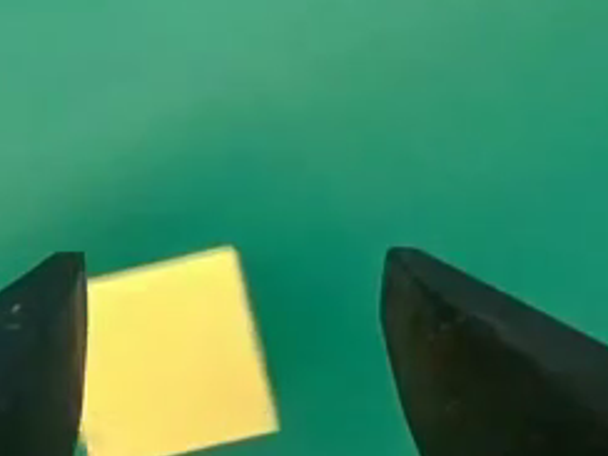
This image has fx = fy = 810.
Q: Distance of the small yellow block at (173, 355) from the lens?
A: 13.2 centimetres
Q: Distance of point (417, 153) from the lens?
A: 14.8 centimetres
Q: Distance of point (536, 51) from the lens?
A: 15.0 centimetres
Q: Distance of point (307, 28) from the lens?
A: 14.3 centimetres
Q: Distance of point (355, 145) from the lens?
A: 14.6 centimetres
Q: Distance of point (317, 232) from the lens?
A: 14.6 centimetres
